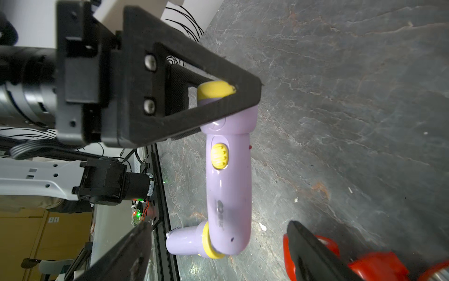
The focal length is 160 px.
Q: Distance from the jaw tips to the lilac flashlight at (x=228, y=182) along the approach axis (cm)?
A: ~2.4cm
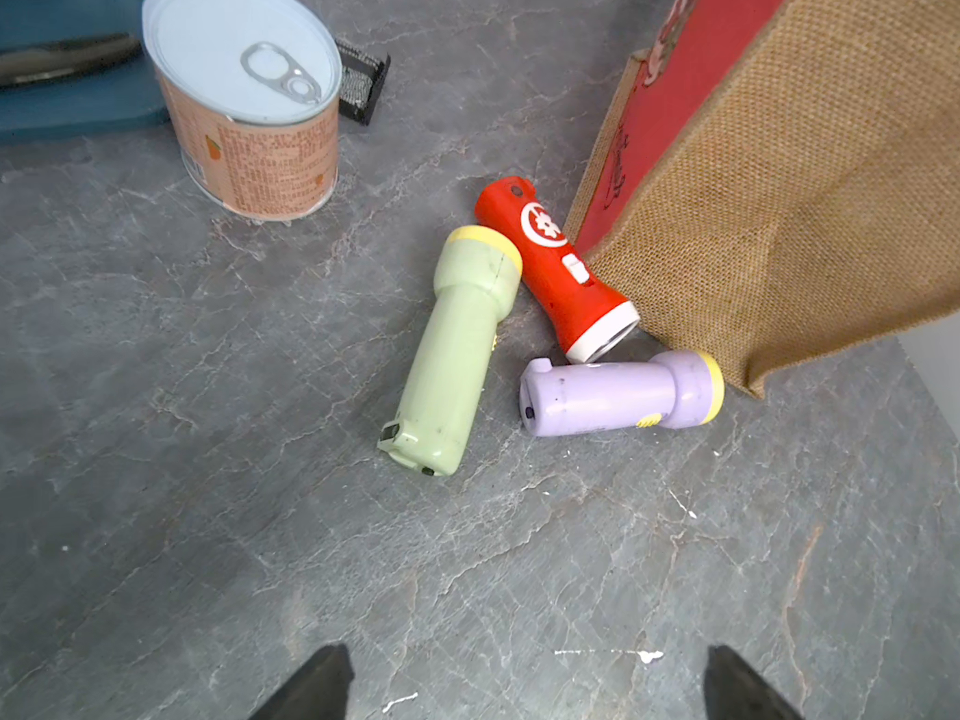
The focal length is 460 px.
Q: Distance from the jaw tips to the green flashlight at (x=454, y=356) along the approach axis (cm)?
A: ~14.7cm
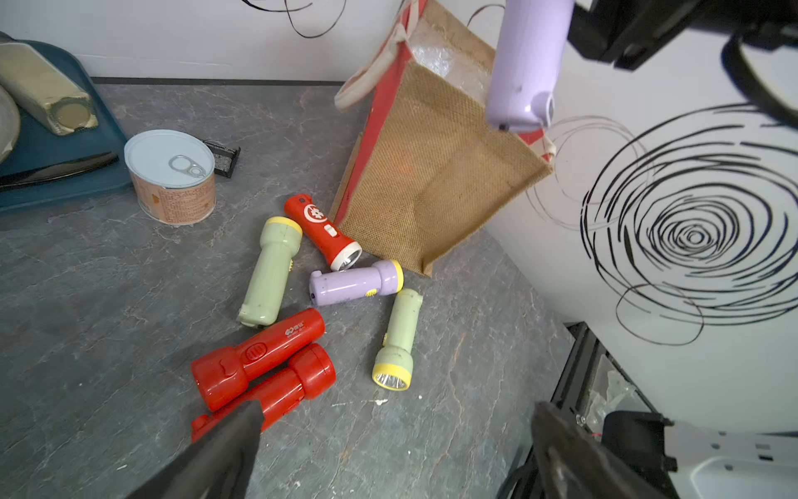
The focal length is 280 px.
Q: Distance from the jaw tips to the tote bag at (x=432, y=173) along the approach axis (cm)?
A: ~29.1cm
